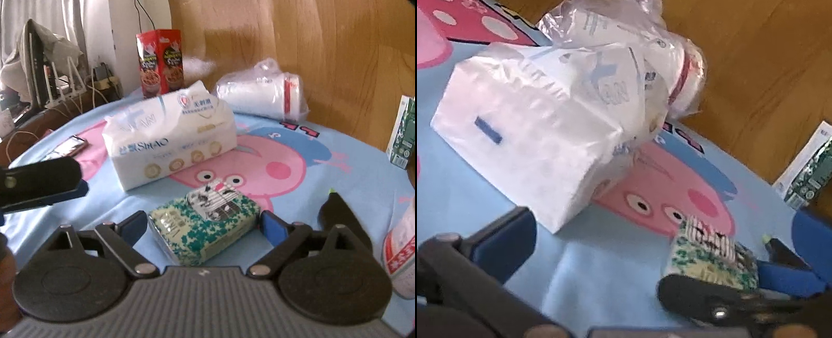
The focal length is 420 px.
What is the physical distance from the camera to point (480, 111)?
0.616 feet

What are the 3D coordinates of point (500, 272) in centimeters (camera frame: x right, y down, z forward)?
(-3.5, 3.0, 11.5)

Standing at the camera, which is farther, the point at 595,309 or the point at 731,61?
the point at 731,61

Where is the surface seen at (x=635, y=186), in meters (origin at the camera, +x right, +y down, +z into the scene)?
(0.007, 0.012, 0.293)

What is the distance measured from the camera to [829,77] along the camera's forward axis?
1.723 ft

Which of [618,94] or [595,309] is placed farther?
[618,94]

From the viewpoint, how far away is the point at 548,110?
0.180 m

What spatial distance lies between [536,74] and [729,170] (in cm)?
32.1

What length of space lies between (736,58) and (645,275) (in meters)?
0.392

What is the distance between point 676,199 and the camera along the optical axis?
31.4 centimetres

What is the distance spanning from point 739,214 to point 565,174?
221mm

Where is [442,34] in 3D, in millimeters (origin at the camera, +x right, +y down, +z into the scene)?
(-139, -95, 282)

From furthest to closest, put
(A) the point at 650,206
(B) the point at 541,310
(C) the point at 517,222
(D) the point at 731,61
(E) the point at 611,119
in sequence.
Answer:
(D) the point at 731,61 → (A) the point at 650,206 → (E) the point at 611,119 → (B) the point at 541,310 → (C) the point at 517,222

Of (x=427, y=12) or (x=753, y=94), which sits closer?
(x=427, y=12)

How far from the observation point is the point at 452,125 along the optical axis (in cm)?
19.5

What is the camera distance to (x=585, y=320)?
0.553 feet

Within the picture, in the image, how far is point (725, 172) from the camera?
44.4 cm

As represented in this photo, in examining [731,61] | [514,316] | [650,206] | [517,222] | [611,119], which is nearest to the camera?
[514,316]

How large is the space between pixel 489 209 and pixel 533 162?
0.099 ft

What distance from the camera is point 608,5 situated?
404mm

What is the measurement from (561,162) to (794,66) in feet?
1.456

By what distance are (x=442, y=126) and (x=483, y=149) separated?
1.08 inches

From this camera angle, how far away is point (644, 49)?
41.2 cm
